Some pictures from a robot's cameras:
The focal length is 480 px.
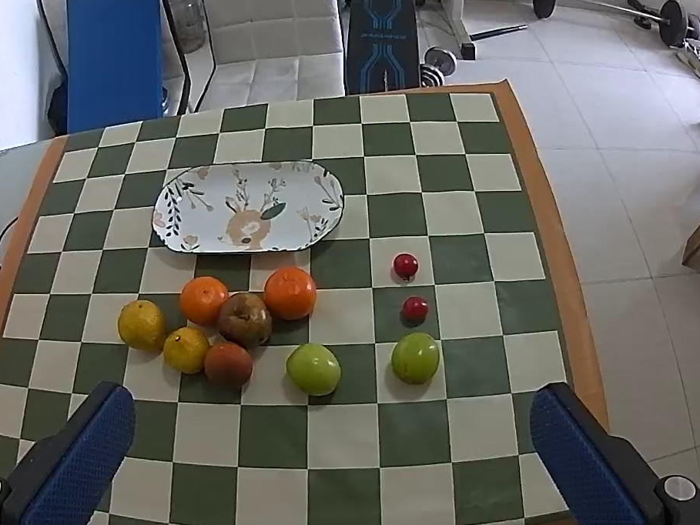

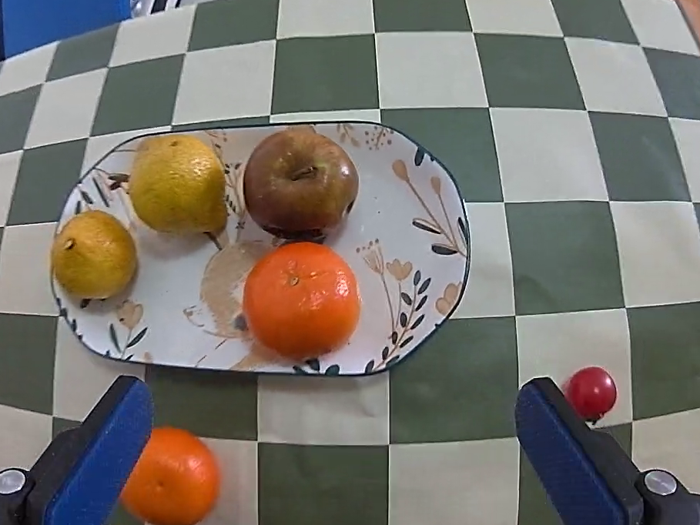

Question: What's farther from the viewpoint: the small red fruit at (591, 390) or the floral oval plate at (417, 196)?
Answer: the floral oval plate

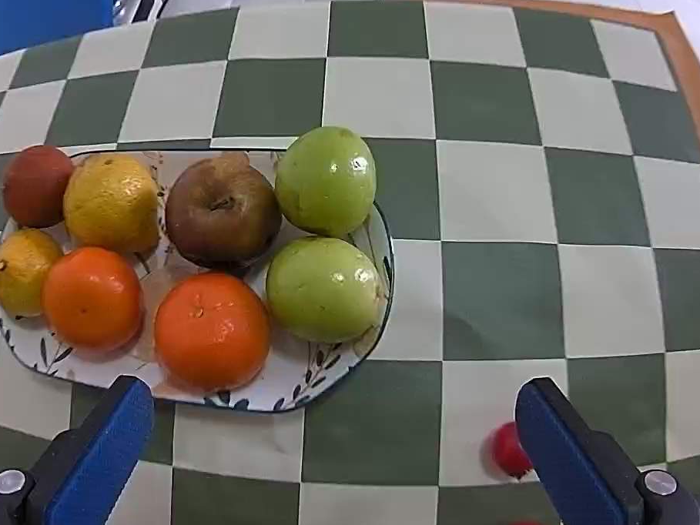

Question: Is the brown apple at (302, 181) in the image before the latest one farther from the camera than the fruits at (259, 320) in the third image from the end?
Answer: no

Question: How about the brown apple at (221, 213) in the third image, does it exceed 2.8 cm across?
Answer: yes

